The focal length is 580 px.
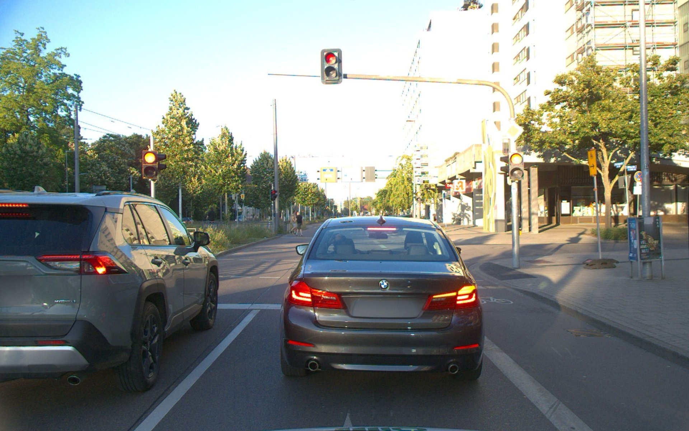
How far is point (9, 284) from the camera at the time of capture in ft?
13.5

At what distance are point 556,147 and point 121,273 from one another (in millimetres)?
32518

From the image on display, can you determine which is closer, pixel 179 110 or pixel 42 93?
pixel 179 110

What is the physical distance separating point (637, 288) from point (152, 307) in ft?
29.0

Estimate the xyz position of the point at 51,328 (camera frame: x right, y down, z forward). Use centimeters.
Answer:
(-212, 79, 412)

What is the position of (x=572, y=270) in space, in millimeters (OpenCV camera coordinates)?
(5640, 1415, 14687)

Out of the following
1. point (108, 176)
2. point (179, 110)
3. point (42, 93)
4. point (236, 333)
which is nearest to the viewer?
point (236, 333)

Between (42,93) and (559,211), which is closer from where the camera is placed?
(559,211)

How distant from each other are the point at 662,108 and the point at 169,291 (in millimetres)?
30636

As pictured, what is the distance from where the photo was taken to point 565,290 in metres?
10.9

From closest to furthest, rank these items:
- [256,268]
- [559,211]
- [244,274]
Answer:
[244,274] < [256,268] < [559,211]

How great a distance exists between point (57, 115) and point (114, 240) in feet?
244

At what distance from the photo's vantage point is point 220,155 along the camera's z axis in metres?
34.3

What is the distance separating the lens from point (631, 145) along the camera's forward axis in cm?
3576

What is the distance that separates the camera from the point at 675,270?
1343cm

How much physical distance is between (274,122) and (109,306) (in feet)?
136

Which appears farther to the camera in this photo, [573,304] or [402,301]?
[573,304]

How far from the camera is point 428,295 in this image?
14.7ft

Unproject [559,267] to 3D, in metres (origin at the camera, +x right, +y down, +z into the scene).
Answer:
(5.63, 1.41, 15.58)

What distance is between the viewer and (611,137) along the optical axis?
32168 millimetres

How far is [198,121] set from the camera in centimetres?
2662

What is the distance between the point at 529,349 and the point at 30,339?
509 centimetres

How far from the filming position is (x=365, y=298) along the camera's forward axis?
4565 mm
